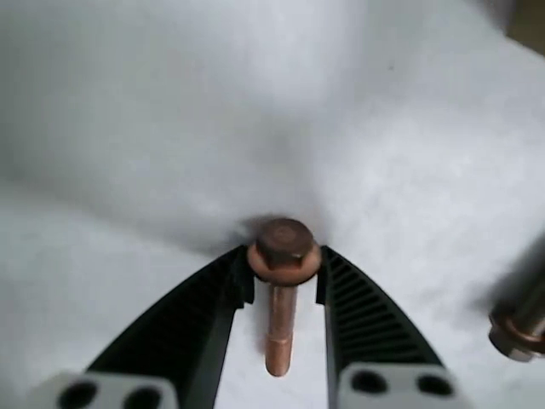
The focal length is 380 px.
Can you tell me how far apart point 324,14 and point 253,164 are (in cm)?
4.6

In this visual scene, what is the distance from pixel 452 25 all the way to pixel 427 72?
0.49 inches

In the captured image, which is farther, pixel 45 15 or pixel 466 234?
pixel 466 234

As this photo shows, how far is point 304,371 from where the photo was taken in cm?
18.7

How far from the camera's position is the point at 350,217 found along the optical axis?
13.2 cm

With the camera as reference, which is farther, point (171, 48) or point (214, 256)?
point (214, 256)

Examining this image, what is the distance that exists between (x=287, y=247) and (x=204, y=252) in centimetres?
3.6

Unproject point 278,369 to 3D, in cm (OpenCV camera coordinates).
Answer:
(0.2, 7.1, 16.5)

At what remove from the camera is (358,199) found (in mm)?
128

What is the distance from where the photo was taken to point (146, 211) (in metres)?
0.130

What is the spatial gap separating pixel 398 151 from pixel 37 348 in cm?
17.7

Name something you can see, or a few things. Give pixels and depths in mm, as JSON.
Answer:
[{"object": "copper bolt", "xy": [283, 256], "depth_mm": 121}]

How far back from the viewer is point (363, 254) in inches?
5.60

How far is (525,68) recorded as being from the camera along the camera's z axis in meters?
0.103

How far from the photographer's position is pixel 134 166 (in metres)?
0.120

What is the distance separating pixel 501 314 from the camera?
0.154 meters

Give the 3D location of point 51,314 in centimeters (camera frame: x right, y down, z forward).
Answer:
(-9.2, 4.6, 16.1)
